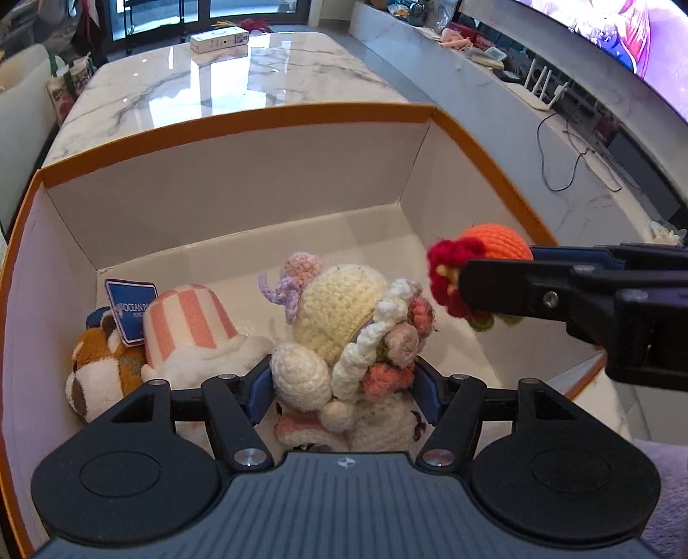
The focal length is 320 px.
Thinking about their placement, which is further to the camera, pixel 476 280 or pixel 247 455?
pixel 476 280

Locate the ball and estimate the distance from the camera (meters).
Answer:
(499, 242), 0.126 meters

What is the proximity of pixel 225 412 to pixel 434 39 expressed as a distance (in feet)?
5.796

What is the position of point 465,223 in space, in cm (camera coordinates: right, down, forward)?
(9.3, -5.0, 23.6)

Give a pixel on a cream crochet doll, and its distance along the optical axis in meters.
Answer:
[339,310], 0.123 meters

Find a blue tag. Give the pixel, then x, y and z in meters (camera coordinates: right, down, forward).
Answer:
(128, 310), at (-0.121, 0.012, 0.149)

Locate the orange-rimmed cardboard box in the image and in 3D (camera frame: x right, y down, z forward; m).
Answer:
(257, 118), at (-0.056, -0.109, 0.180)

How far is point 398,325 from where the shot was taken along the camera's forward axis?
0.117m

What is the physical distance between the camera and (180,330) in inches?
5.64

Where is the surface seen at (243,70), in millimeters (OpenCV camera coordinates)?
(-179, -379, 447)

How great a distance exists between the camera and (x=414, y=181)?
282mm

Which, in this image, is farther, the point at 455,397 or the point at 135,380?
the point at 135,380

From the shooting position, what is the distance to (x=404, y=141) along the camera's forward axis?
24.4 centimetres

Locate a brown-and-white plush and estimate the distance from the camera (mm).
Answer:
(99, 369), 126 mm

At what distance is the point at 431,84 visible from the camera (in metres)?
1.370

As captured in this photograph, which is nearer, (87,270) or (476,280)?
(476,280)

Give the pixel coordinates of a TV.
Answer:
[623,30]

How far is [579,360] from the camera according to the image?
150 mm

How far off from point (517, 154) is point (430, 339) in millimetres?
1162

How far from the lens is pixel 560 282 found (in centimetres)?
8.3

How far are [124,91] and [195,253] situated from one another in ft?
1.420

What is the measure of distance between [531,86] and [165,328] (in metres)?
1.519

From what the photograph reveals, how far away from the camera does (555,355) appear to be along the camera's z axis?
17.6cm
